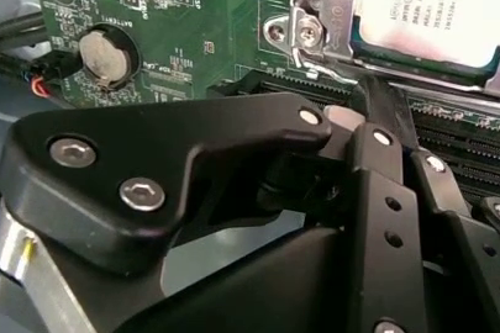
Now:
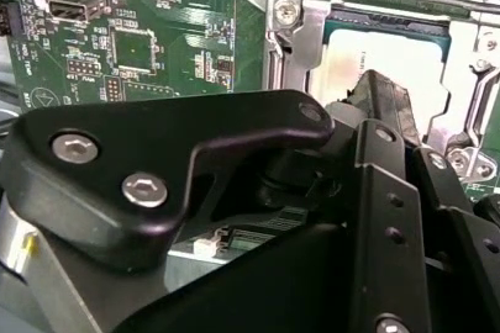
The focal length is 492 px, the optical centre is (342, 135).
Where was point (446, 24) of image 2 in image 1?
out of view
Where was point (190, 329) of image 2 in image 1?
on the gripper
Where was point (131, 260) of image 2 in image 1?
on the gripper
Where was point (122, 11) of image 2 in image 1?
out of view
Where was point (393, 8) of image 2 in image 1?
out of view
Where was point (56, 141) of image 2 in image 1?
on the gripper
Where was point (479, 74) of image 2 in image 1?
out of view
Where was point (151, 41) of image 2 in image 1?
out of view
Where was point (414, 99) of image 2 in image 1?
out of view
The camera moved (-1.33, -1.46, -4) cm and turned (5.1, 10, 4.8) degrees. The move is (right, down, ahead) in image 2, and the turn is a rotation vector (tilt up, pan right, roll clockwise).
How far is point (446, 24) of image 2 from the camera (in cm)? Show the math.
Same point in image 1: out of view, so can't triangulate
Depth ≈ 16.4 cm
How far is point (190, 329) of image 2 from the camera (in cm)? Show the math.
Same point in image 1: it moves with the camera, so can't triangulate
Depth ≈ 6.0 cm
